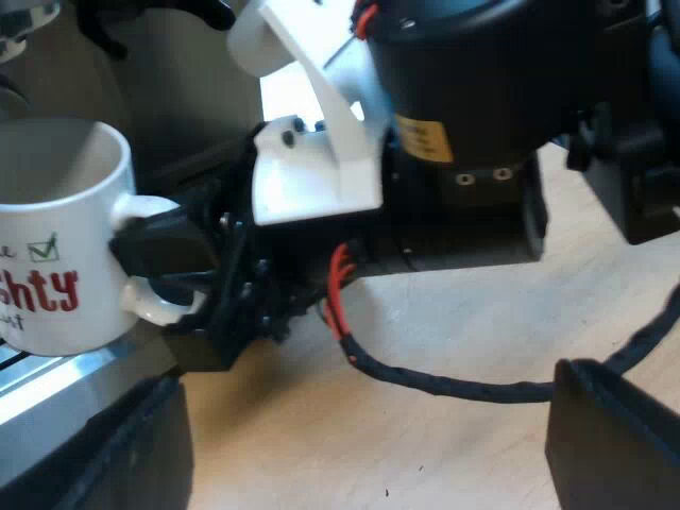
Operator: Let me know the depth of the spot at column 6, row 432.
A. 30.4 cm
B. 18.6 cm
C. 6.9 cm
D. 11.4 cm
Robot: A
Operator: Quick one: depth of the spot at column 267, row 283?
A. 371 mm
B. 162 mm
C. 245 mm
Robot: C
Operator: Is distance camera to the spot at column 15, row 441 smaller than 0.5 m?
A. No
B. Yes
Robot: B
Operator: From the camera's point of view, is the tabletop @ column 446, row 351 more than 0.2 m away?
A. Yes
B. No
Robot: A
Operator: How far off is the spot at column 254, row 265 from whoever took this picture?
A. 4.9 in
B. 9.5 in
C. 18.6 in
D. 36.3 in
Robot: B
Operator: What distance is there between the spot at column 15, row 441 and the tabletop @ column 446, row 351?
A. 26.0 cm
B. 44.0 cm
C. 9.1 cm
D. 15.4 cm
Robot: A
